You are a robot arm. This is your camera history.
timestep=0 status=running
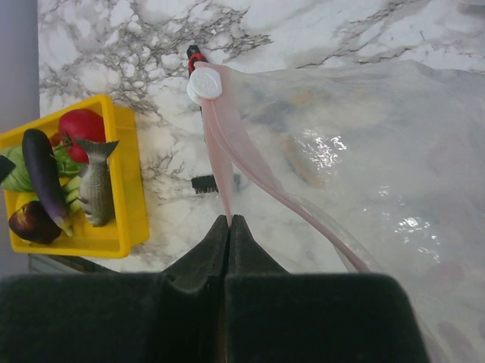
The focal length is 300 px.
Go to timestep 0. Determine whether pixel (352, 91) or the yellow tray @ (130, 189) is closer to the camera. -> pixel (352, 91)
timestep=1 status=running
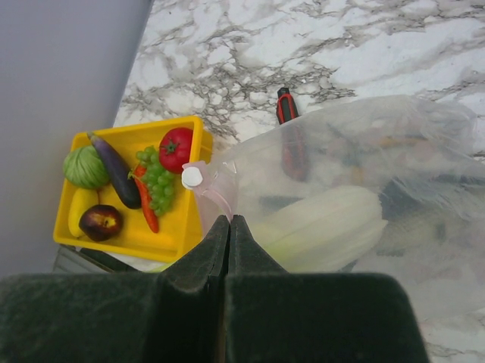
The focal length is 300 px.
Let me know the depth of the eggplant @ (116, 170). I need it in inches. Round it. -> 23 inches
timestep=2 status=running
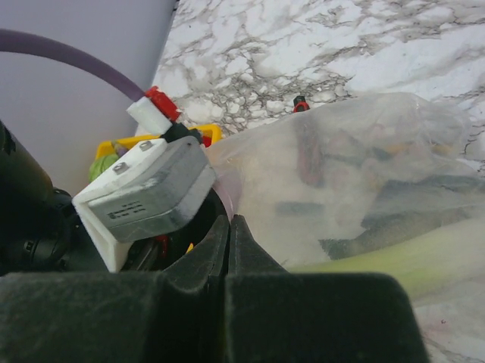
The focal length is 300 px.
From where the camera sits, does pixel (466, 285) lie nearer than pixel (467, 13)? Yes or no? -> yes
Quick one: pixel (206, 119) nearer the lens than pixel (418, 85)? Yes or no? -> no
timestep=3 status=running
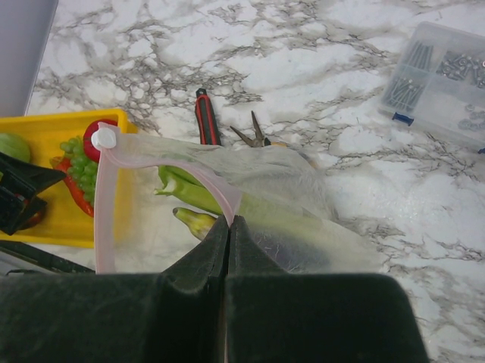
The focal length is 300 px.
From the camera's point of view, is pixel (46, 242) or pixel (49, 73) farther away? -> pixel (49, 73)
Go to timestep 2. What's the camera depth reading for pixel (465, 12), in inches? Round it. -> 16 inches
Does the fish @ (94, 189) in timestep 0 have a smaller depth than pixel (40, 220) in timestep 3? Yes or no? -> yes
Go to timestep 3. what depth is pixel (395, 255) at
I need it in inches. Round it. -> 17 inches
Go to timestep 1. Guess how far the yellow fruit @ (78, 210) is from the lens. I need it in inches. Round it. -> 25 inches
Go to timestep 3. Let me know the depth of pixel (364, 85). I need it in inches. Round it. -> 18 inches
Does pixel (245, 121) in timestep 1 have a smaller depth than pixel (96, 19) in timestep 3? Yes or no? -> yes
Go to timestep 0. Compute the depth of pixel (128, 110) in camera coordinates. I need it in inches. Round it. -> 19 inches
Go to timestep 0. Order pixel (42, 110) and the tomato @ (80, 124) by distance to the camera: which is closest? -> the tomato @ (80, 124)
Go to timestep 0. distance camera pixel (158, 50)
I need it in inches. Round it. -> 18 inches
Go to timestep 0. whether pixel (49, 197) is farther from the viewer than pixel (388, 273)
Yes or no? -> yes
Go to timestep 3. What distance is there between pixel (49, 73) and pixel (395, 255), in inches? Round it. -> 31 inches
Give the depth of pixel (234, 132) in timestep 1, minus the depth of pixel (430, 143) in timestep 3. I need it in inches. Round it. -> 4 inches
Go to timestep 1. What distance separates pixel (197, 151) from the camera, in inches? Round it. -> 19 inches
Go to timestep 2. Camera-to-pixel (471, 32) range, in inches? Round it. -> 15 inches
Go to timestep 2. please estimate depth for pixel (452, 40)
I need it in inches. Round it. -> 16 inches
